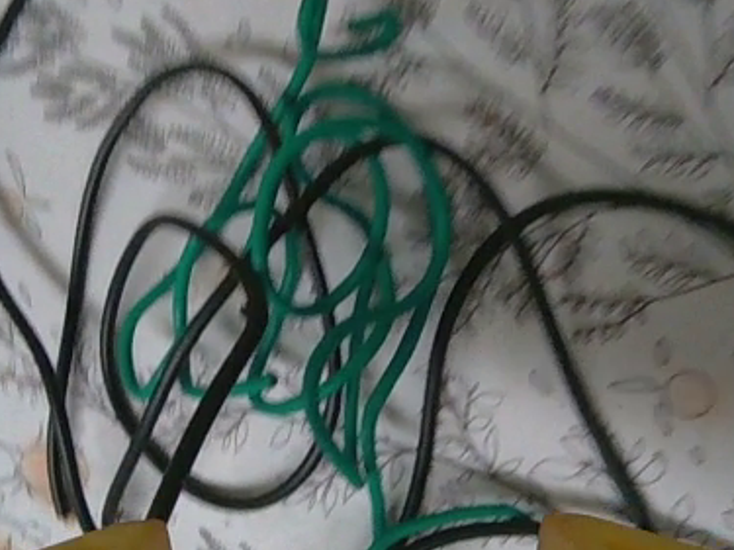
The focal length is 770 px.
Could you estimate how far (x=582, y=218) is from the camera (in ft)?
0.501

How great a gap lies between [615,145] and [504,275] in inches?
1.31

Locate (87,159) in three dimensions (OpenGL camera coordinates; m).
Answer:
(-0.067, 0.027, -0.179)

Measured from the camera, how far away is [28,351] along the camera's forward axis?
18.5 centimetres

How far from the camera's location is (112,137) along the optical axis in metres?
0.175

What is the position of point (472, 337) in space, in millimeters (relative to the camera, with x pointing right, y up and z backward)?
(22, -13, -159)

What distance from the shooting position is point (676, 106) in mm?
148

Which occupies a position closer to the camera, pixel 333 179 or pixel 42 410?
pixel 333 179

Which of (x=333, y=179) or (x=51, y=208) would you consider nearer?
(x=333, y=179)

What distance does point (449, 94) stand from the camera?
15.8 centimetres

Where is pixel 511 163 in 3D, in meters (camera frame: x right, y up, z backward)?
(0.029, 0.023, -0.156)

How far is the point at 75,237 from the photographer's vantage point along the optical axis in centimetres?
17.9

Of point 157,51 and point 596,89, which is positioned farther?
point 157,51

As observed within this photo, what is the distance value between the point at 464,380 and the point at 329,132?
5.9 centimetres

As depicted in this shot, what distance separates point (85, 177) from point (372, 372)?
3.26 inches

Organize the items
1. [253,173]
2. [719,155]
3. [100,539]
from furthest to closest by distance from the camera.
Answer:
1. [253,173]
2. [719,155]
3. [100,539]

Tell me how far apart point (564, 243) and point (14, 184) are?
0.131 m

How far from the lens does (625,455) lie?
0.500ft

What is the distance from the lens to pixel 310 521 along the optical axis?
169mm

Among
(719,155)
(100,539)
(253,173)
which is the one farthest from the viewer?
(253,173)

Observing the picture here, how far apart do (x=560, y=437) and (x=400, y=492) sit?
3.6cm

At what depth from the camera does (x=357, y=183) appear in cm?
16.3

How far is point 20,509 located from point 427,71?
144mm
